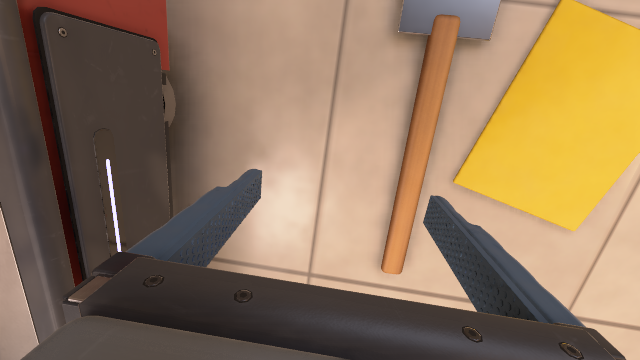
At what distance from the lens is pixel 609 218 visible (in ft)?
1.025

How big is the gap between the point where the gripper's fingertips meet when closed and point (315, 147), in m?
0.123

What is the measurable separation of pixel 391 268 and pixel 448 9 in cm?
29.2

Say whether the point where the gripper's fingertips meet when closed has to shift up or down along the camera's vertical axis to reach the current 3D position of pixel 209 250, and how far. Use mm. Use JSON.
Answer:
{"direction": "down", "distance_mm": 21}

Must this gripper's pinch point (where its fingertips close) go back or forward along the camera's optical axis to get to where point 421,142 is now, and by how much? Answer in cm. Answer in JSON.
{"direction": "forward", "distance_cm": 8.3}

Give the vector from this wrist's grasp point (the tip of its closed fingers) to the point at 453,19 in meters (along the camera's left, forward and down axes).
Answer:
(-0.109, 0.046, -0.166)

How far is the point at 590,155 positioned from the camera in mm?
288

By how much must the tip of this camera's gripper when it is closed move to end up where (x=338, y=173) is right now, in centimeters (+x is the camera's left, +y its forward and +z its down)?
(-0.5, 11.6, -2.1)

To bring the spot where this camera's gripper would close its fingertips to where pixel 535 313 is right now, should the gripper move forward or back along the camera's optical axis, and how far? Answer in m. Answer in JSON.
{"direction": "back", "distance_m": 0.114}

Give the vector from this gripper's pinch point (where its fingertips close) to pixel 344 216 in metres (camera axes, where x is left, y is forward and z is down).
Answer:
(-0.013, 0.133, 0.034)

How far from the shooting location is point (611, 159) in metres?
0.287

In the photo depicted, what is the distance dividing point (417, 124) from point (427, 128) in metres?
0.012

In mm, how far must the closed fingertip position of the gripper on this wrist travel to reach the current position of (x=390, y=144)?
130

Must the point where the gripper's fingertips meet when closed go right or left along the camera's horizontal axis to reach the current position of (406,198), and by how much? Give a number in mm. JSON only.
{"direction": "right", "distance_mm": 83}

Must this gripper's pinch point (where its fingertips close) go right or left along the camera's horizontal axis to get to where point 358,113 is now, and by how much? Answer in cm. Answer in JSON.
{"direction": "right", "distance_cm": 2.5}

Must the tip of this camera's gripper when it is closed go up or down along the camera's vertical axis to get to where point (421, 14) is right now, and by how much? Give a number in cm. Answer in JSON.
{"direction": "up", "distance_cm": 17.2}

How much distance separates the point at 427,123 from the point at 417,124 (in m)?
0.010

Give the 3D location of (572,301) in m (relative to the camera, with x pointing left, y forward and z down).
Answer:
(-0.333, 0.350, 0.160)

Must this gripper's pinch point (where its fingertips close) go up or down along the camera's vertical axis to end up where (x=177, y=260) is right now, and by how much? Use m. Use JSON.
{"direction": "down", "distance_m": 0.018}

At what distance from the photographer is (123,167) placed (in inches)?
8.11
